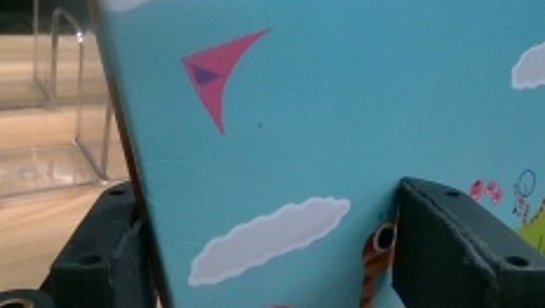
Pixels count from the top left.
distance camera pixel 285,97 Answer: 7.7 cm
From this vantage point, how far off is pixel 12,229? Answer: 26.1 cm
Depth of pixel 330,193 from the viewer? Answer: 8.8 cm
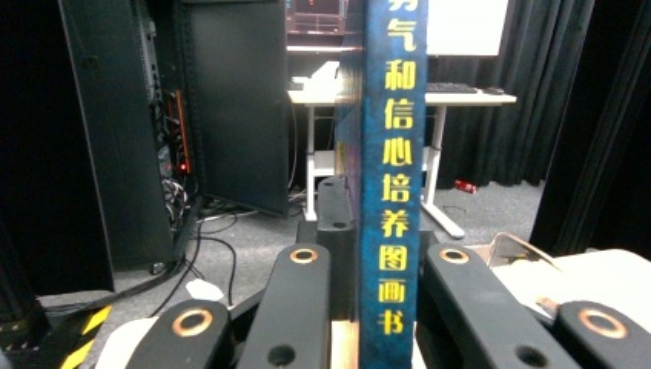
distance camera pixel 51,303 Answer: 121.3 cm
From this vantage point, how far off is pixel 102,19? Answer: 103.8 cm
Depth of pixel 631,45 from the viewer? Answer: 112.7 cm
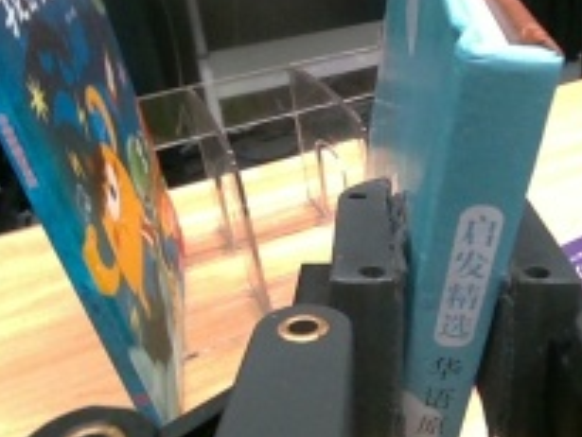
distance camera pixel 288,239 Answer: 49.4 cm
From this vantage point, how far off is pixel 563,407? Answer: 7.4 cm
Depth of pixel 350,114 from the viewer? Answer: 38.6 cm
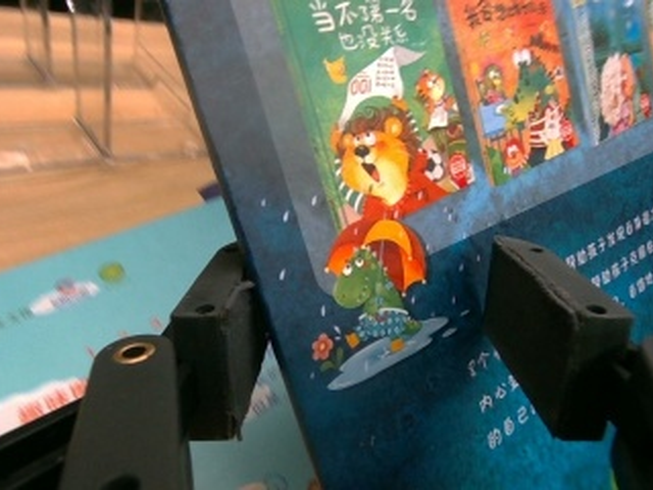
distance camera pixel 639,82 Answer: 14.3 cm
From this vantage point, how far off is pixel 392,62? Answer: 9.2 cm
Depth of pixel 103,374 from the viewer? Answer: 6.1 cm
